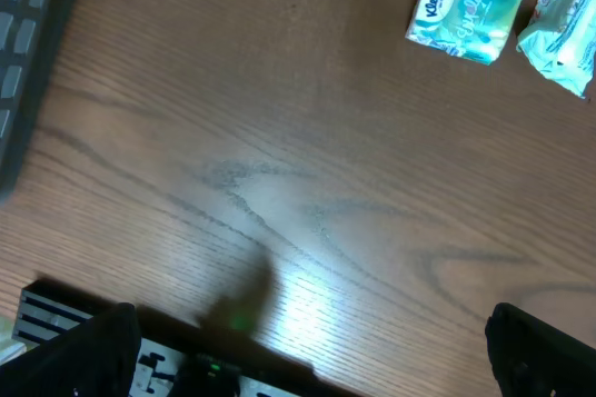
What's the distance from the claw tips to the teal packet @ column 563, row 36 (inches)? Round it.
11

